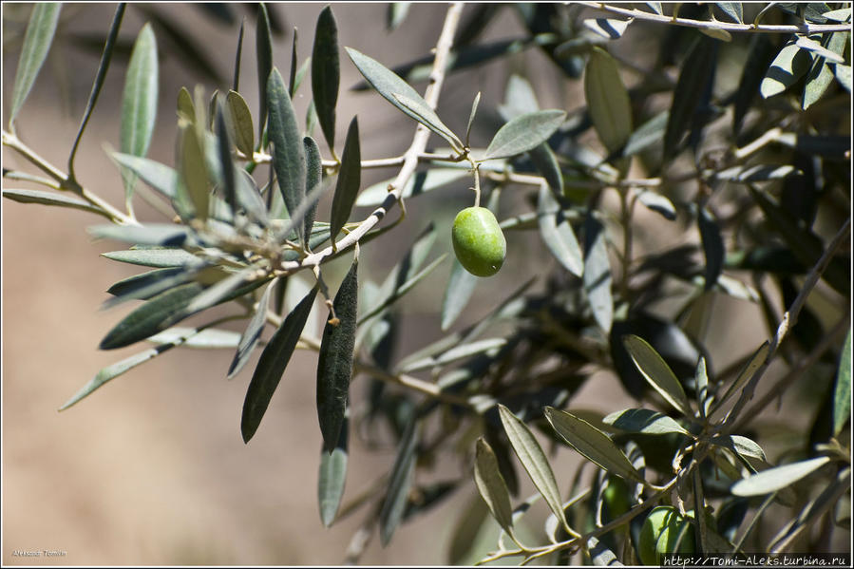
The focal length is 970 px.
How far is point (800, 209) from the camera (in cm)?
36.8
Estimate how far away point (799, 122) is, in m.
0.36
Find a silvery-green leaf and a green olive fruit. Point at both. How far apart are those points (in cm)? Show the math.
Silvery-green leaf: at (337, 358), depth ≈ 27.7 cm
Green olive fruit: at (479, 241), depth ≈ 25.7 cm
Difference in the image plane ≈ 5.1 cm
Depth difference = 27.7 - 25.7 = 2.0 cm
Straight-line distance = sqrt(difference in the image plane^2 + depth difference^2) = sqrt(5.1^2 + 2.0^2) = 5.5 cm
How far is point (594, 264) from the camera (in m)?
0.36
